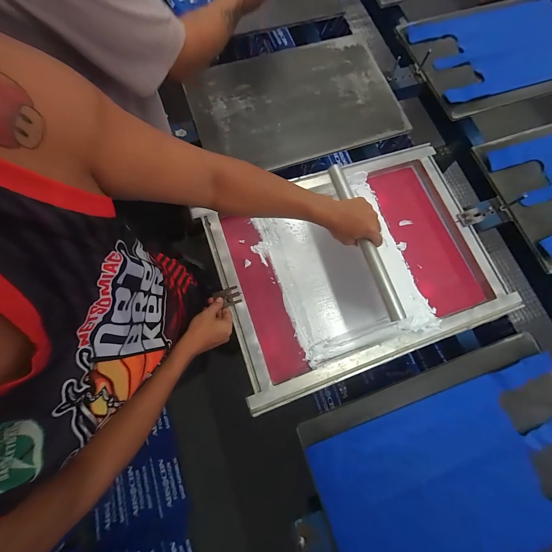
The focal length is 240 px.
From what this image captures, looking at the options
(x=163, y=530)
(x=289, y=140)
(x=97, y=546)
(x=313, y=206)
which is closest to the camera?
(x=313, y=206)

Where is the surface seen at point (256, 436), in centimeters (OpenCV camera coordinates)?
(-9.8, 80.0, 120.2)

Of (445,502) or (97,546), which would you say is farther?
(97,546)

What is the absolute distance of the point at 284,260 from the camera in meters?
0.580

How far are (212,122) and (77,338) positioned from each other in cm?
70.3

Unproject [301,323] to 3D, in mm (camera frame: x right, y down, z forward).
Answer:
(57, 107, 548)

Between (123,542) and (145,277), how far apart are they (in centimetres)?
155.3

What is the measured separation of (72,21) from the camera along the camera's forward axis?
0.325 meters

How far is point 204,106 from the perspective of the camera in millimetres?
708

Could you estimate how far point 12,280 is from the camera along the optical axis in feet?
0.545

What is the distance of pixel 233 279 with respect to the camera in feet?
1.773

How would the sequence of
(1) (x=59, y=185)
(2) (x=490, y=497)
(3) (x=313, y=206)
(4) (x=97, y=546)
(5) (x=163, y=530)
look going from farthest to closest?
1. (5) (x=163, y=530)
2. (4) (x=97, y=546)
3. (2) (x=490, y=497)
4. (3) (x=313, y=206)
5. (1) (x=59, y=185)

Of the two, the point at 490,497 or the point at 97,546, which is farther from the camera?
the point at 97,546

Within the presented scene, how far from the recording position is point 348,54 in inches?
30.52

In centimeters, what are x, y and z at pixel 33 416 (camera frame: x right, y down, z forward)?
(-18.8, 10.9, 18.6)

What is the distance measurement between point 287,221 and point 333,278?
0.766 ft

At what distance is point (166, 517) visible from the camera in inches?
47.27

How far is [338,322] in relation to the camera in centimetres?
55.4

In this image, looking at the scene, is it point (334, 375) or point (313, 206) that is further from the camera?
point (334, 375)

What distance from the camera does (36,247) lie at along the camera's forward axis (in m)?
0.175

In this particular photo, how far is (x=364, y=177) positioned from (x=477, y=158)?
0.357 metres

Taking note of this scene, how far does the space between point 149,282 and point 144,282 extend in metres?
0.020

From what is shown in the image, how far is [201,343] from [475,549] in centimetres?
67.2
